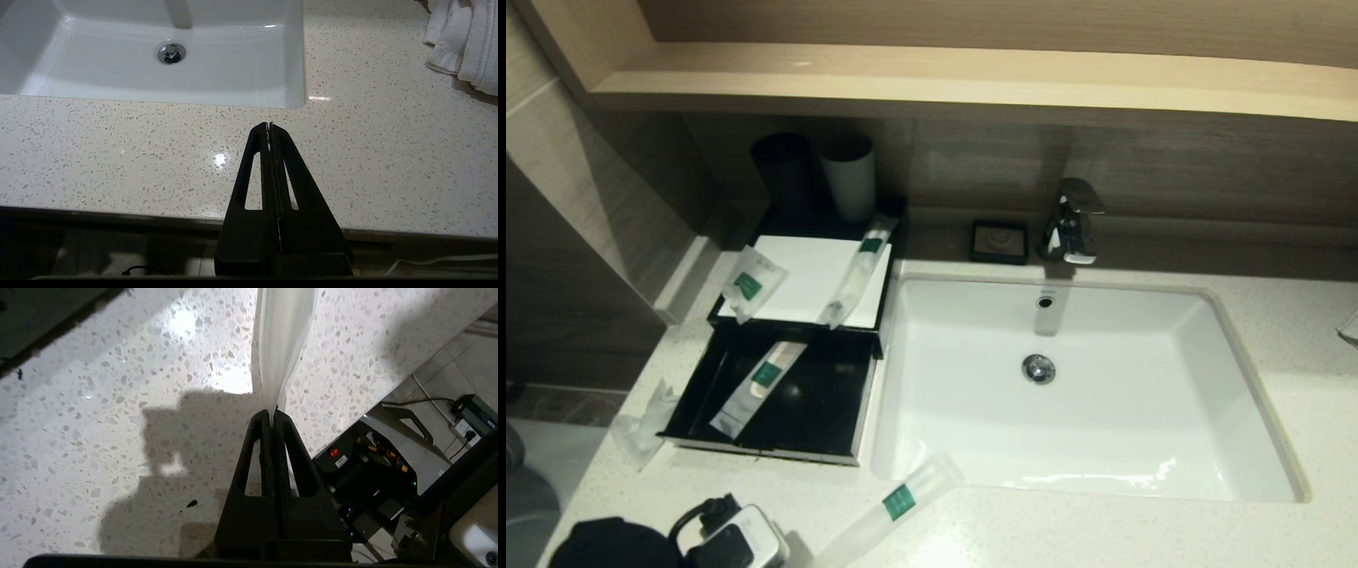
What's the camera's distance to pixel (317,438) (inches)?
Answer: 6.0 inches
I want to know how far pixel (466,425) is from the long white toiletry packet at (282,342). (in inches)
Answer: 50.2 inches
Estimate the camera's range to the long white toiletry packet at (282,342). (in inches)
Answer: 5.7 inches
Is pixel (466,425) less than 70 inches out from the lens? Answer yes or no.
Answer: yes
